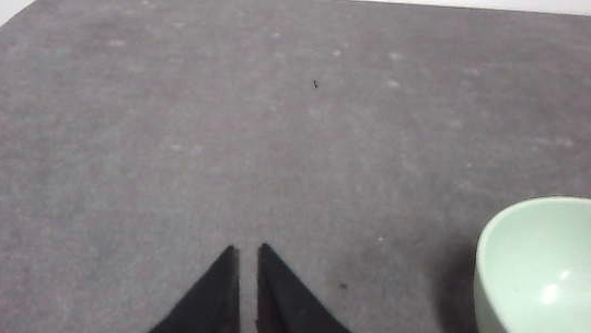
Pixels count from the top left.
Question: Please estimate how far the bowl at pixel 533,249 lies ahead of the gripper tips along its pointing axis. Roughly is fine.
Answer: The bowl at pixel 533,249: 5 inches.

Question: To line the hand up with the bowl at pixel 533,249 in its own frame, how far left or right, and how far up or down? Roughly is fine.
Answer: You'd move 6 inches to the right and 3 inches down.

